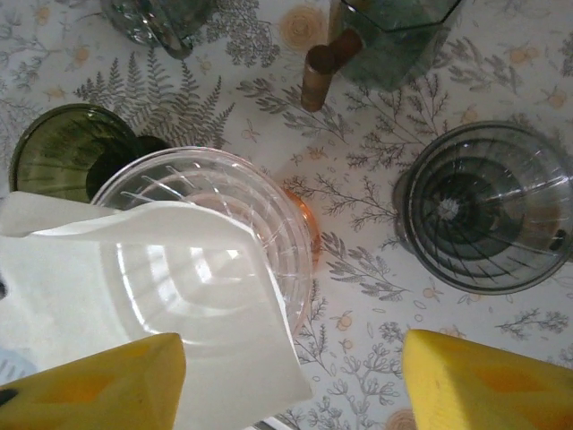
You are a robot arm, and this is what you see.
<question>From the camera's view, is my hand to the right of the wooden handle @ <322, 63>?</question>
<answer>Nope</answer>
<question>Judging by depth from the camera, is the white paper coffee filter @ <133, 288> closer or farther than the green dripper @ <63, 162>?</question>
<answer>Closer</answer>
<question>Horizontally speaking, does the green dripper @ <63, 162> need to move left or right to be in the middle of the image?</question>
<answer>Right</answer>
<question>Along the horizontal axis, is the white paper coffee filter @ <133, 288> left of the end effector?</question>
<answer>Yep</answer>
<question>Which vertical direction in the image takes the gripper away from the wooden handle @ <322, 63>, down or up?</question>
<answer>Down</answer>
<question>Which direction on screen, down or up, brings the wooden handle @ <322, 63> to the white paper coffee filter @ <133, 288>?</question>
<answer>Down</answer>
